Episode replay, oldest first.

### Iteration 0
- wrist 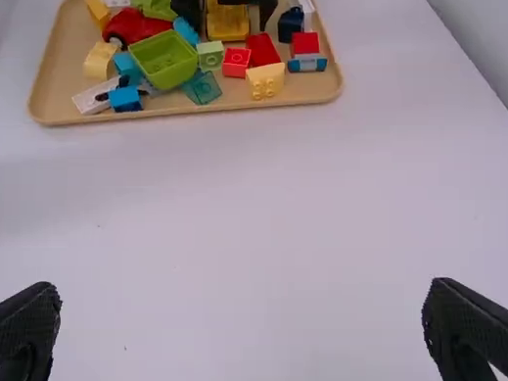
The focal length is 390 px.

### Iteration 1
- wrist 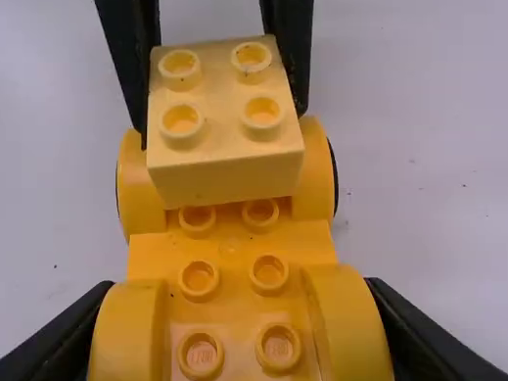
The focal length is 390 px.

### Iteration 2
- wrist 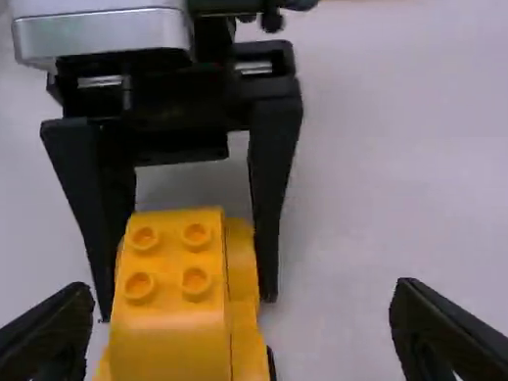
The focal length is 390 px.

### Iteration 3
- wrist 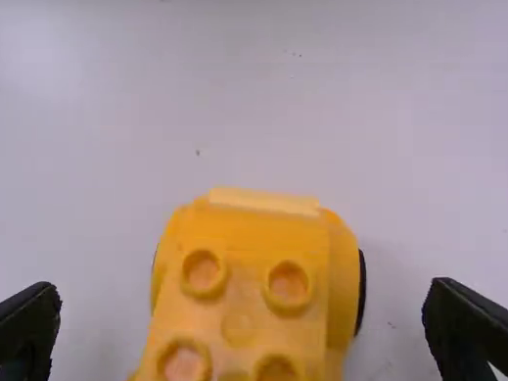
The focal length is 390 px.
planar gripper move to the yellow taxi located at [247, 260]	Right: 0 millimeters / up: 18 millimeters.
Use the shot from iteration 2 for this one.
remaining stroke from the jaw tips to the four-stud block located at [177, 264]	22 millimeters.
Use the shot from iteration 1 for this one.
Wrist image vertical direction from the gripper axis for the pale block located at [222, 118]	Up.
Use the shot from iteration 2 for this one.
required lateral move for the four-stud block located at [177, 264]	Left.
